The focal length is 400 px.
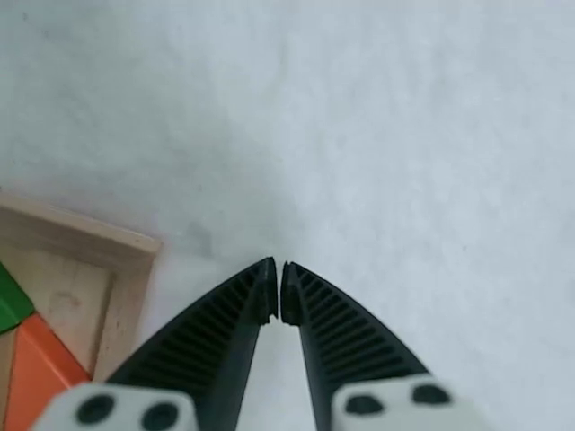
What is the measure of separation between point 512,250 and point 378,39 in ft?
0.254

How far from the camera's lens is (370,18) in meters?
0.105

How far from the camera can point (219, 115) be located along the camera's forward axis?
112 mm

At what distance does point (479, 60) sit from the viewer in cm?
10.9

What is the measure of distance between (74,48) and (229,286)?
74 mm

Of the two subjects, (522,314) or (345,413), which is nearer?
(345,413)

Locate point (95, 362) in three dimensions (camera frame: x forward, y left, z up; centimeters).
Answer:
(13.7, 6.7, -4.9)

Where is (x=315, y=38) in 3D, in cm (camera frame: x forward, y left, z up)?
(10.6, -0.5, 4.6)

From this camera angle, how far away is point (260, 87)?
110mm

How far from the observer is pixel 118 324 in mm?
125

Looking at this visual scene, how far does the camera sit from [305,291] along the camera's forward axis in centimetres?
10.8

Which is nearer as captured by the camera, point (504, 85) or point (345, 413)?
point (345, 413)

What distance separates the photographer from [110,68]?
10.7cm

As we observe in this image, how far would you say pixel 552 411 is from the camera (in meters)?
0.153

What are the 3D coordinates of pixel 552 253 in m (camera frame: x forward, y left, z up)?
(0.130, -0.082, -0.012)

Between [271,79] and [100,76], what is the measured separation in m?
0.045

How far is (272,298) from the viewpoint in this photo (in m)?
0.117

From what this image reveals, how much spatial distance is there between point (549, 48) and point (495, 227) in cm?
5.2

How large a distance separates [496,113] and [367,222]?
4.7cm

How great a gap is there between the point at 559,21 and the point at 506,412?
13.3 cm
